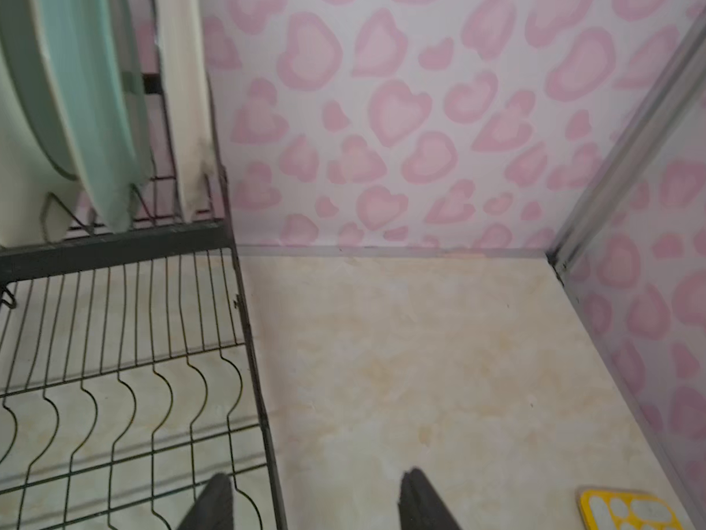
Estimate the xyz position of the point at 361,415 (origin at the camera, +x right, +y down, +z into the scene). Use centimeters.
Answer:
(0.6, 15.1, 41.4)

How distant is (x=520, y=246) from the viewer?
0.64m

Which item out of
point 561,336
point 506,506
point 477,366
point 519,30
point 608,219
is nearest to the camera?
point 506,506

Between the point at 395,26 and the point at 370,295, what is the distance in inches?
11.44

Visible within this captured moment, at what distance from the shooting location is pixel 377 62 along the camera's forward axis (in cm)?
42.7

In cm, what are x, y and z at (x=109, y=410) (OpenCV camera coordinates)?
(-24.4, 13.6, 35.9)

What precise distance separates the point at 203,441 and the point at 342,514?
0.14 metres

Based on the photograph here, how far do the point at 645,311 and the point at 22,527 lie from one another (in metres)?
0.70

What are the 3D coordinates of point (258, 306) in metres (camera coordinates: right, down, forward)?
(-0.123, 0.050, 0.486)

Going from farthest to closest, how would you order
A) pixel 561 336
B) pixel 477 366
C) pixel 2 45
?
pixel 561 336
pixel 477 366
pixel 2 45

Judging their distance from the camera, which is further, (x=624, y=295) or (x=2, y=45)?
(x=624, y=295)

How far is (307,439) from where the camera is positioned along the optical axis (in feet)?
1.27

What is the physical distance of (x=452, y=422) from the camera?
16.75 inches

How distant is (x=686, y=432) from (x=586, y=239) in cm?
25.0

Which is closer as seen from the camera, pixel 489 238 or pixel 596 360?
pixel 596 360

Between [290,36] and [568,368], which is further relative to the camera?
[568,368]

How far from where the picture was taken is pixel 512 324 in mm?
526

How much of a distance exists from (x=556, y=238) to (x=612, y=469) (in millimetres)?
319

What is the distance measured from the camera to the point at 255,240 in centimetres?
57.4

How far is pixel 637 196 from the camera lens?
0.54 metres

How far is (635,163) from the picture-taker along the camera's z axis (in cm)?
52.6

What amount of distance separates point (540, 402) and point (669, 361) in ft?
0.56

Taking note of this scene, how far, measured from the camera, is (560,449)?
424 millimetres
